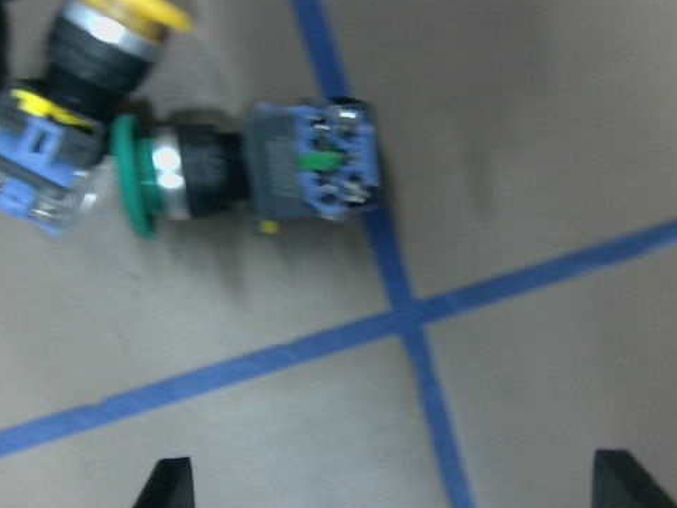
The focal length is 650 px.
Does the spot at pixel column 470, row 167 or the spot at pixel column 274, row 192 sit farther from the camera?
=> The spot at pixel column 470, row 167
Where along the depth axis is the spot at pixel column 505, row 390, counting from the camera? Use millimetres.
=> 258 millimetres
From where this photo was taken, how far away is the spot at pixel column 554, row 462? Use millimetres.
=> 270 millimetres
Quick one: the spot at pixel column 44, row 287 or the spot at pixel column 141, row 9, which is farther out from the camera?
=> The spot at pixel column 44, row 287
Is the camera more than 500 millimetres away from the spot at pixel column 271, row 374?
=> No
